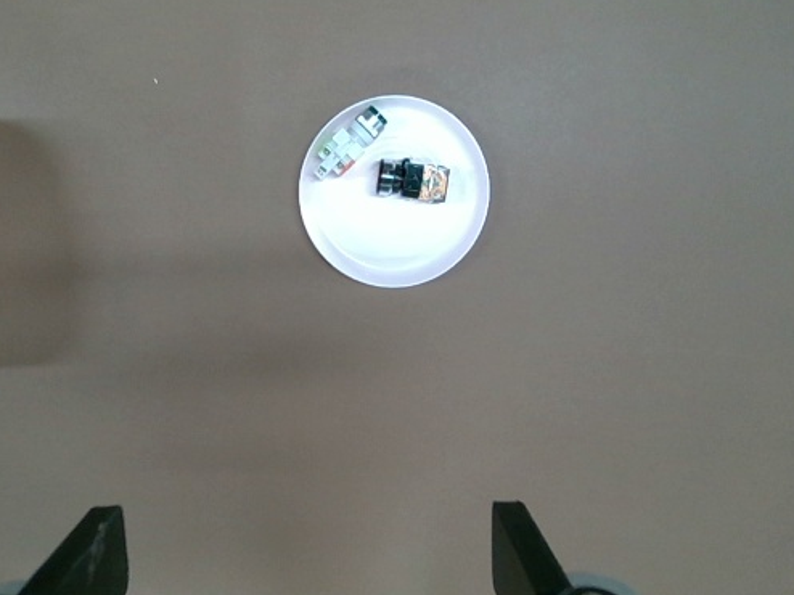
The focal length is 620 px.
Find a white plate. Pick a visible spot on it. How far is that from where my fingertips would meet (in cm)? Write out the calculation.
Where the fingertips would meet: at (308, 515), depth ~ 16.4 cm
White plate: at (386, 242), depth ~ 62.7 cm
Forward = object depth - fingertip depth = 62.7 - 16.4 = 46.3 cm
Right of the fingertips ~ 4.8 cm
Down from the fingertips ~ -10.7 cm
Distance = sqrt(forward**2 + right**2 + down**2) = sqrt(46.3**2 + 4.8**2 + (-10.7)**2) = 47.8 cm
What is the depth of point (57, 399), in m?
0.677
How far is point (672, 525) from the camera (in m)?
0.670
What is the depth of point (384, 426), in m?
0.665
